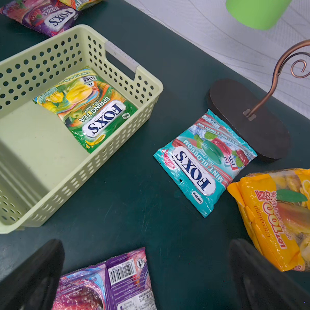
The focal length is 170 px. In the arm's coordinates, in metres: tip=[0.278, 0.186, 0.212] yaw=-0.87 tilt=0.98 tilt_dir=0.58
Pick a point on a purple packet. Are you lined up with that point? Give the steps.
Purple packet: at (104, 284)
Spot straight below the gripper: (122, 252)
Offset right in the picture ≈ -0.021 m
Offset up in the picture ≈ -0.034 m
Picture right, in the arm's axes = (cos(yaw), sin(yaw)) = (cos(-0.87), sin(-0.87)) = (0.645, -0.764)
Picture up, in the arm's axes = (-sin(yaw), cos(yaw)) = (0.764, 0.645)
Move = offset right × picture right + offset up × picture up = -0.021 × (0.645, -0.764) + (-0.034) × (0.764, 0.645) = (-0.040, -0.006) m
Goal = tip + move = (0.278, 0.186) + (-0.040, -0.006) = (0.238, 0.180) m
Length of the move = √((-0.040)² + (-0.006)²) = 0.040 m
Lined up (within 0.02 m)? 0.040 ≥ 0.02, so no
